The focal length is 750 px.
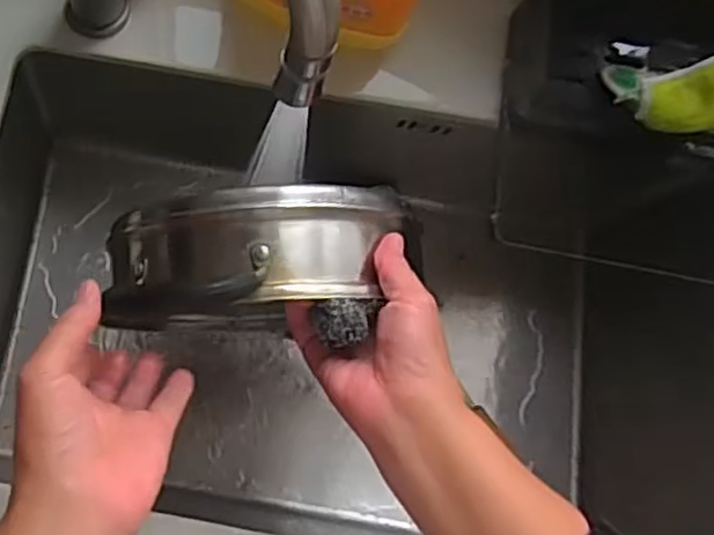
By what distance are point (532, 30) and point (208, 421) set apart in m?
0.464

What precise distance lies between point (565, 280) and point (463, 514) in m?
0.508

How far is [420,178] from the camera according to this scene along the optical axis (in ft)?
2.786

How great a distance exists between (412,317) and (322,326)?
5.2cm

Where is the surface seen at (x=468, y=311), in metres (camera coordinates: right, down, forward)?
(0.108, 0.044, 0.862)

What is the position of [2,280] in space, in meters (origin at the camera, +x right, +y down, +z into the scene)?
(-0.346, 0.014, 0.676)

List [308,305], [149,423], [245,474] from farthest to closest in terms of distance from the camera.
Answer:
[245,474] > [308,305] > [149,423]

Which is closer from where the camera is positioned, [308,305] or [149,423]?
[149,423]

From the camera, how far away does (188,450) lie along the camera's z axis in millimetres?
740

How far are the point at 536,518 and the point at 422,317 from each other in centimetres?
11.4

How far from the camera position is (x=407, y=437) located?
42.5 cm

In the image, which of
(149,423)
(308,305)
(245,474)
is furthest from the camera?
(245,474)

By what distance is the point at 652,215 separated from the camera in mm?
844

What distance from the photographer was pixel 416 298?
0.459 meters

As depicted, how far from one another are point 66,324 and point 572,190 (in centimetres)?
65.2

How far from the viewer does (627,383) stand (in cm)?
89.9

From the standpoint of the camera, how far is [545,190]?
2.941 ft

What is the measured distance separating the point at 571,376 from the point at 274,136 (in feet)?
1.689

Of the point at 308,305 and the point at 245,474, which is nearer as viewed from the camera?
the point at 308,305

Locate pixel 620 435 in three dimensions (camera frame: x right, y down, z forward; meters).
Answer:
(0.262, 0.173, 0.906)

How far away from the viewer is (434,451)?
417 millimetres

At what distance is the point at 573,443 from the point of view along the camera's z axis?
0.841m
